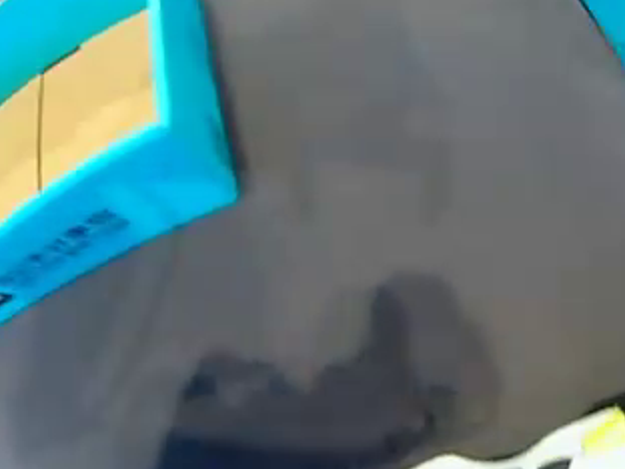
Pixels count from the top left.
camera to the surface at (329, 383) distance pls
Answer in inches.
12.4
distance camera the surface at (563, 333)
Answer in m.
0.295
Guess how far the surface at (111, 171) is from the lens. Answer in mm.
236
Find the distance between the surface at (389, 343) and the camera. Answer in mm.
314
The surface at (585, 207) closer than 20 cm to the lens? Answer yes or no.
no
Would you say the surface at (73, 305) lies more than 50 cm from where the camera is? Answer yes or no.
no
